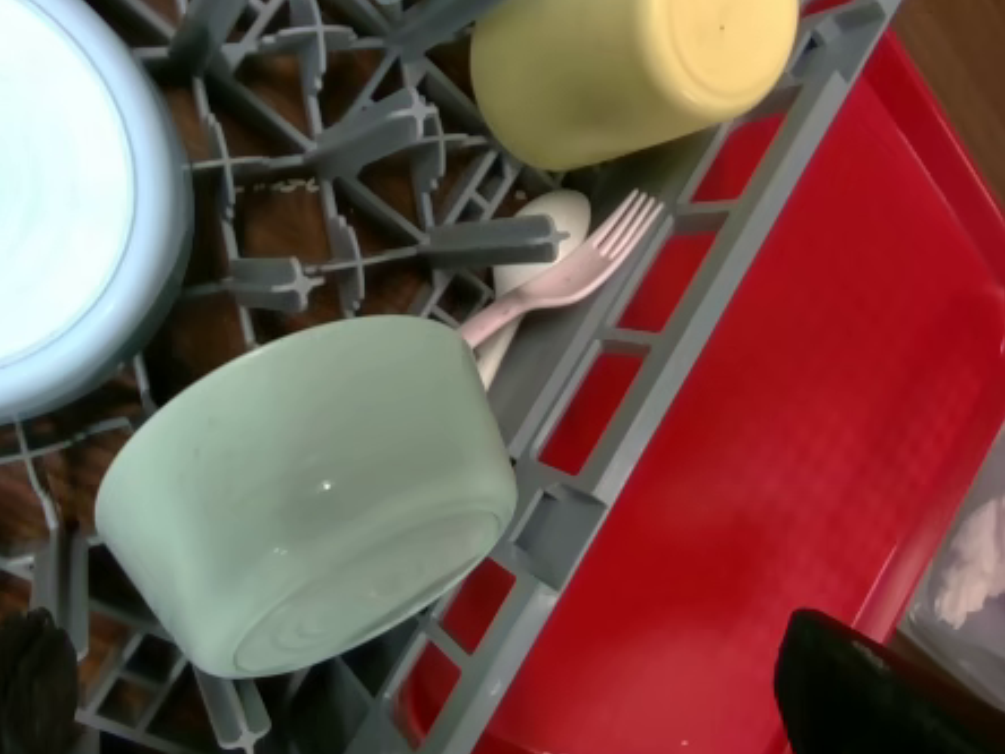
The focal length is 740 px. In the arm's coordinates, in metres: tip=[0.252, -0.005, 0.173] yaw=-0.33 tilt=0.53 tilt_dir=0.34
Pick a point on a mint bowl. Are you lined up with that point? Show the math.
Mint bowl: at (313, 510)
Where the gripper would land: (275, 493)
Error right in the image ~ 0.008 m
Error up in the image ~ -0.005 m
Image right, in the arm's axes = (cos(yaw), sin(yaw)) = (cos(-0.33), sin(-0.33)) = (0.946, -0.324)
Image up, in the arm's axes = (-sin(yaw), cos(yaw)) = (0.324, 0.946)
Move = error right * image right + error up * image up = 0.008 * (0.946, -0.324) + (-0.005) * (0.324, 0.946) = (0.006, -0.007) m
Target = tip + move = (0.252, -0.005) + (0.006, -0.007) = (0.258, -0.012) m
Length of the move = sqrt(0.006**2 + (-0.007)**2) = 0.009 m
Lined up (within 0.02 m)? 0.009 < 0.02, so yes
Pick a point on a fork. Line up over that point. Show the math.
Fork: at (610, 236)
Where the gripper would land: (275, 493)
Error right in the image ~ 0.131 m
Error up in the image ~ 0.065 m
Image right, in the arm's axes = (cos(yaw), sin(yaw)) = (cos(-0.33), sin(-0.33)) = (0.946, -0.324)
Image up, in the arm's axes = (-sin(yaw), cos(yaw)) = (0.324, 0.946)
Move = error right * image right + error up * image up = 0.131 * (0.946, -0.324) + 0.065 * (0.324, 0.946) = (0.145, 0.019) m
Target = tip + move = (0.252, -0.005) + (0.145, 0.019) = (0.397, 0.014) m
Length of the move = sqrt(0.145**2 + 0.019**2) = 0.146 m
Lined up to begin with (within 0.02 m)? 0.146 >= 0.02, so no
